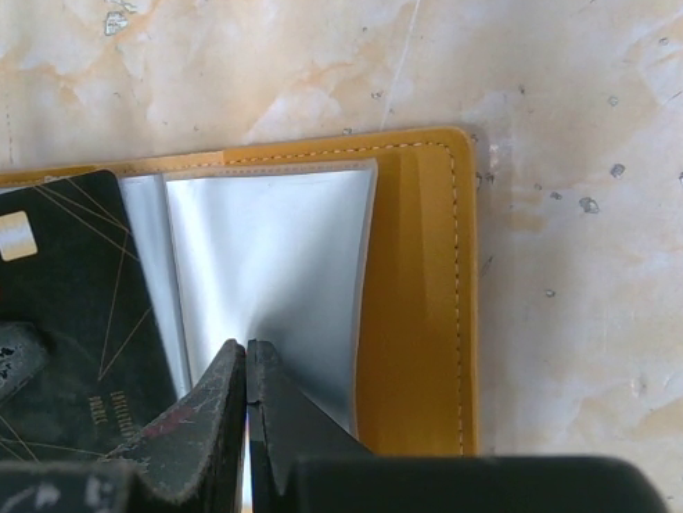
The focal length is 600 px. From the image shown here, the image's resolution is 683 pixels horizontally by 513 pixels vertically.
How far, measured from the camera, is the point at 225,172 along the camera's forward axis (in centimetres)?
14.2

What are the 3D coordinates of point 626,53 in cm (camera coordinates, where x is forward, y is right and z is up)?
(11.1, 4.9, 3.5)

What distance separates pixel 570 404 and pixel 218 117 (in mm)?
101

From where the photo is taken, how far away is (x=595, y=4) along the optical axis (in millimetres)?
111

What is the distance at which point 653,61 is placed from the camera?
0.360 ft

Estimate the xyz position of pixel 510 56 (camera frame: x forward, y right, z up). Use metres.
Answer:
(0.118, 0.031, 0.038)

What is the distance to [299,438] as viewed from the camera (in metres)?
0.085

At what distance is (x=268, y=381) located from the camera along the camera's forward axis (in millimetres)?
110

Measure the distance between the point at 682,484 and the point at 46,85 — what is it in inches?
7.20

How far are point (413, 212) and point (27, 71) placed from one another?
12.5 cm

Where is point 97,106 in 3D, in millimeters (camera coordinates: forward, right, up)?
(160, -68, 42)

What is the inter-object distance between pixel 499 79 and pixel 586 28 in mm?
16

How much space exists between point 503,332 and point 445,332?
1.2 centimetres

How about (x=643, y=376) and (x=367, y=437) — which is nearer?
(x=643, y=376)

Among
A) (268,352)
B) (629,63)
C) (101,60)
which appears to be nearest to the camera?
(629,63)

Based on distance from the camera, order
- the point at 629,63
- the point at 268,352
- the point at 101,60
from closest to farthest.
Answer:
the point at 629,63 < the point at 268,352 < the point at 101,60

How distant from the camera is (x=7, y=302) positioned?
5.57 inches

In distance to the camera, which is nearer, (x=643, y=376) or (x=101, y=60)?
(x=643, y=376)

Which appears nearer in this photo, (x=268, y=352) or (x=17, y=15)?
(x=268, y=352)

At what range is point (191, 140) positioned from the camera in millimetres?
150

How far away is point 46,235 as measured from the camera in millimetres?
142

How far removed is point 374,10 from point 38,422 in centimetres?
13.1

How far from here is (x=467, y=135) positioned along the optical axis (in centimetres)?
12.3
